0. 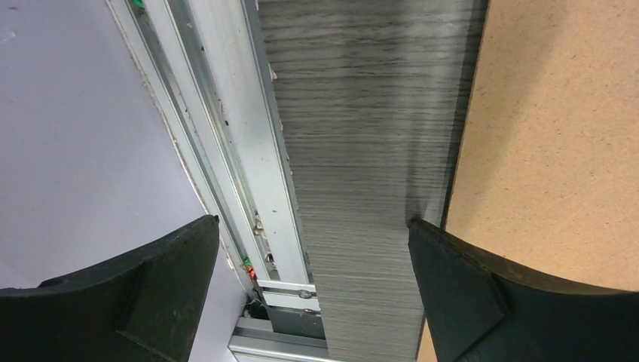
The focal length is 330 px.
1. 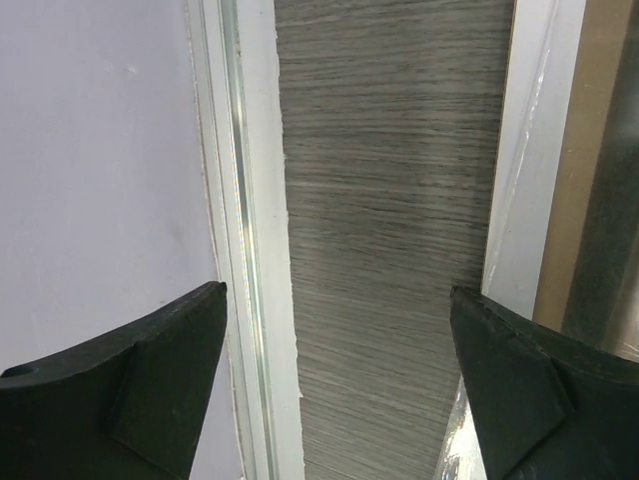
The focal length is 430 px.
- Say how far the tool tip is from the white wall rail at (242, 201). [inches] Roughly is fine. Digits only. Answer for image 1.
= 3
